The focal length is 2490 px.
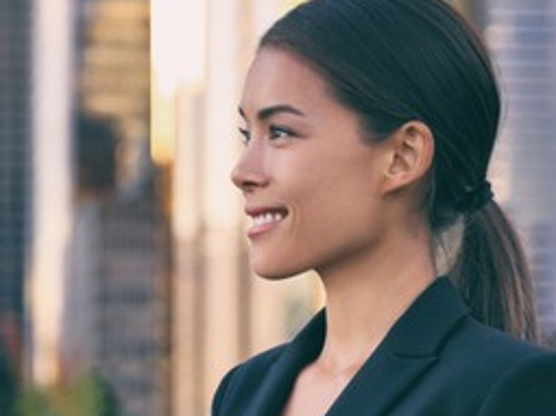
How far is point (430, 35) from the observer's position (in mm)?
3331

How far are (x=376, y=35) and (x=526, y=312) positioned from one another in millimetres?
519

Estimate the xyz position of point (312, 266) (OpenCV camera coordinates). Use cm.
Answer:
(5, 8, 351)

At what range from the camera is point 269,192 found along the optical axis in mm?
3521

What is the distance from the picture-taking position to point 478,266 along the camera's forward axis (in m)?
3.65

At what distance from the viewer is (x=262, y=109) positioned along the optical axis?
349cm

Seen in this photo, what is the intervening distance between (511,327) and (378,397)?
0.30 metres

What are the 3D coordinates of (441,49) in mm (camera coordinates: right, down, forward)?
(219, -213, 3346)

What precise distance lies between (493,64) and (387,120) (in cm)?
17

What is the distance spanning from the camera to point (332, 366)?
141 inches

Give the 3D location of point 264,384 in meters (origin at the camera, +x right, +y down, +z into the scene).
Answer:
(-0.02, 0.26, 3.64)

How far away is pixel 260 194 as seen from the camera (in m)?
3.54

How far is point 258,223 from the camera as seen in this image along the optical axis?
139 inches

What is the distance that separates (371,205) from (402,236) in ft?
0.24

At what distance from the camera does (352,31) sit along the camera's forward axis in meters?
3.39

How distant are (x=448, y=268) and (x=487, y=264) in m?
0.07

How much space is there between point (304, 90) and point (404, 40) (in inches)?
7.5

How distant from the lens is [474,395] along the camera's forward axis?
3.33 metres
